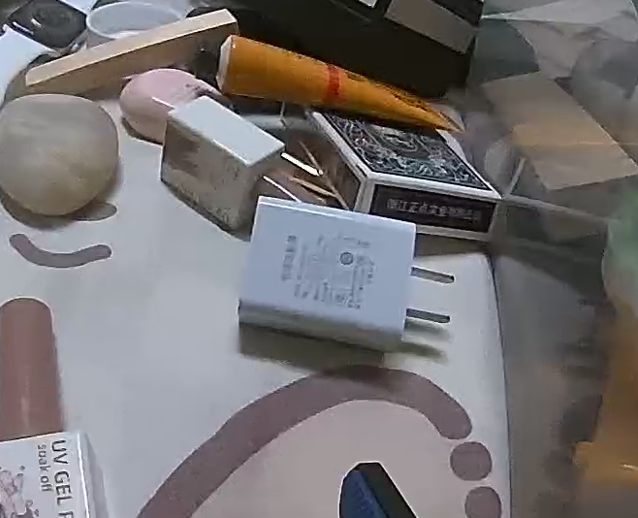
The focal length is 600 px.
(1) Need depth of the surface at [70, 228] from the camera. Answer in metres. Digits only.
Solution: 0.192
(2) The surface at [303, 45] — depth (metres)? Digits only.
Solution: 0.253
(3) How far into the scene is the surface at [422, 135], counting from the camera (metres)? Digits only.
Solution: 0.244
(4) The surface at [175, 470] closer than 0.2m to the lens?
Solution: yes
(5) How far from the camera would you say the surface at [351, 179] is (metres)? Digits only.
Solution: 0.201
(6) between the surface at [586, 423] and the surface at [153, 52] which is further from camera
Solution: surface at [153, 52]
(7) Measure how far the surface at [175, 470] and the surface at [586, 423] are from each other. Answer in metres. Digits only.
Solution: 0.109
